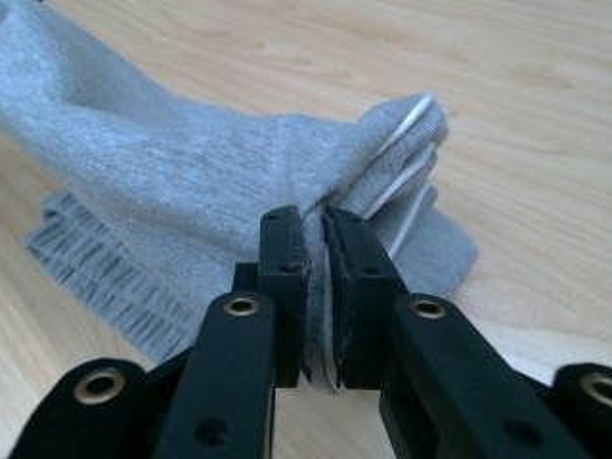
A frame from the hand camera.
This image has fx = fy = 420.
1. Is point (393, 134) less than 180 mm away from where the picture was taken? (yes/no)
Yes
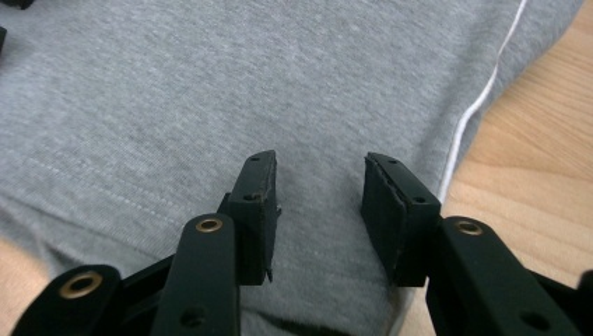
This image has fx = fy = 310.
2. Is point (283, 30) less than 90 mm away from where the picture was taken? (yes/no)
No
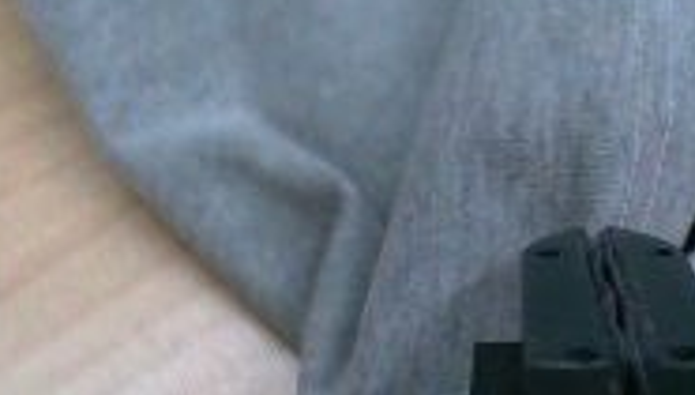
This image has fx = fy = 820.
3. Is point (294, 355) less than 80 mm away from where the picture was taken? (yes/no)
No
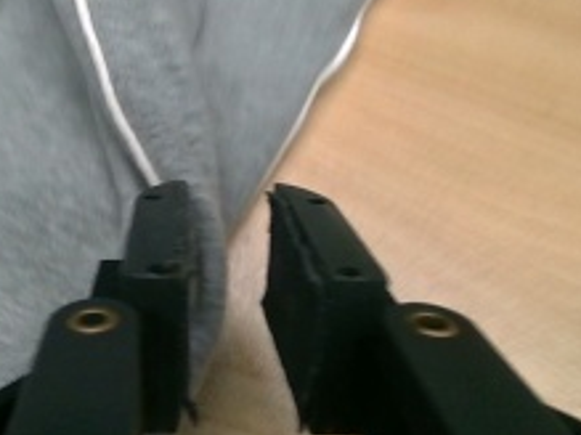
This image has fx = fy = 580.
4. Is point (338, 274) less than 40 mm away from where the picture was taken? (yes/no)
No
